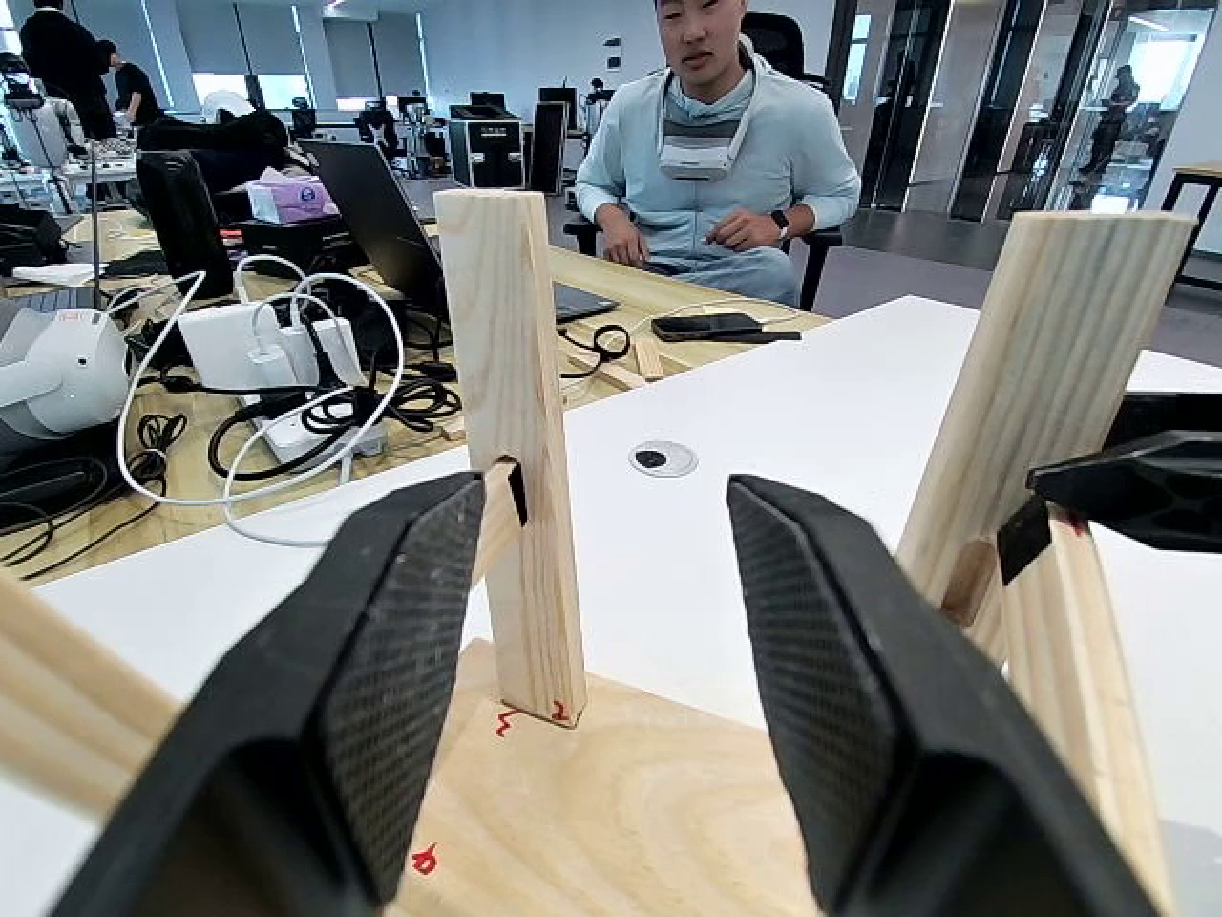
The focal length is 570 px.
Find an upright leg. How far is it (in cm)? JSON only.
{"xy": [526, 438], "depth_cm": 17.3}
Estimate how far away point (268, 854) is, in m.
0.05
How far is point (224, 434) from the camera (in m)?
0.54
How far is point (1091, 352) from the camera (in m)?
0.15
